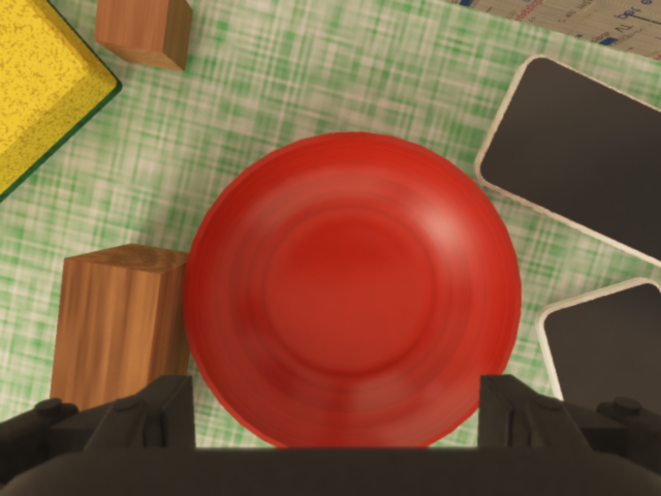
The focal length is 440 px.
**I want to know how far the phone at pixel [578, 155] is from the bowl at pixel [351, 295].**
14.4 cm

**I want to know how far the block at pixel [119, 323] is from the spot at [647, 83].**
29.5 cm

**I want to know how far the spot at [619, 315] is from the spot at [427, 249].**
11.4 cm

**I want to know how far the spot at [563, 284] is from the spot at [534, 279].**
1.7 cm

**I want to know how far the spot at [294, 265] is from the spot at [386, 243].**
5.3 cm

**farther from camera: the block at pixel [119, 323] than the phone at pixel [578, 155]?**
no

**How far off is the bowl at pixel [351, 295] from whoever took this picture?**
24.8 cm

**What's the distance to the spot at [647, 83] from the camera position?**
23.9 cm

